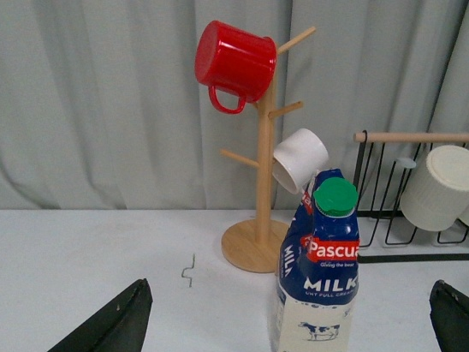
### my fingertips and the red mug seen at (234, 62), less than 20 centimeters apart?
No.

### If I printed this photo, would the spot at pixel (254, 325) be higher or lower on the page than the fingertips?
The spot at pixel (254, 325) is lower in the photo.

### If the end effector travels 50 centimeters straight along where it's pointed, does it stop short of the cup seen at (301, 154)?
No.

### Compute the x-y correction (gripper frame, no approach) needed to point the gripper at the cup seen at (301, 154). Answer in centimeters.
You'd move 5.6 centimeters to the right and 9.6 centimeters down.

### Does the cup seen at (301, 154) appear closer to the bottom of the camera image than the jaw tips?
No.

